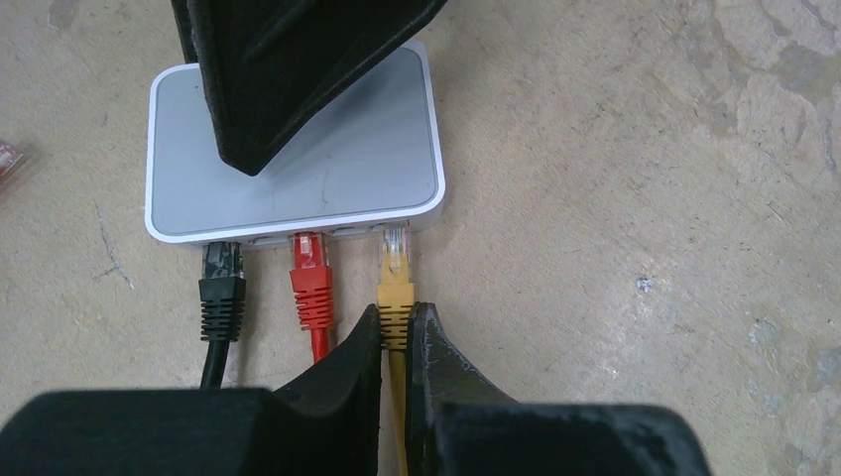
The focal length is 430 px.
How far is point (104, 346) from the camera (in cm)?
15.5
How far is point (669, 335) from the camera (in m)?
0.156
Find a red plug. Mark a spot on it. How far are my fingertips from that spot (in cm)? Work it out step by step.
Where the fingertips would meet: pixel (404, 312), depth ≈ 14.8 cm
Red plug: pixel (310, 275), depth ≈ 14.5 cm
Forward = object depth − fingertip depth = 14.5 − 14.8 = -0.3 cm
Right of the fingertips ≈ -3.2 cm
Down from the fingertips ≈ -1.3 cm
Distance = √(forward² + right² + down²) = √((-0.3)² + (-3.2)² + (-1.3)²) = 3.5 cm
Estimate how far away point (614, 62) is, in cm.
18.4
